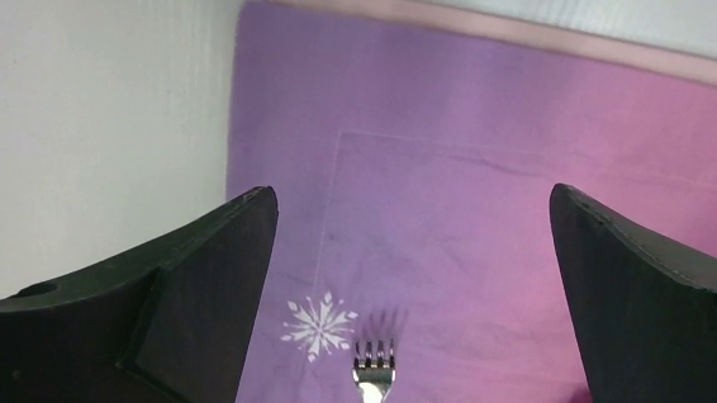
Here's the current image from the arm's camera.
The off-center distance of the fork @ (374,374) from the gripper centerline is 2.0 centimeters to the left.
The approach-axis offset between the TCP and the purple placemat @ (411,146) is 5.7 centimeters.
Relative to the camera, the fork @ (374,374) sits at a depth of 27.6 centimeters.
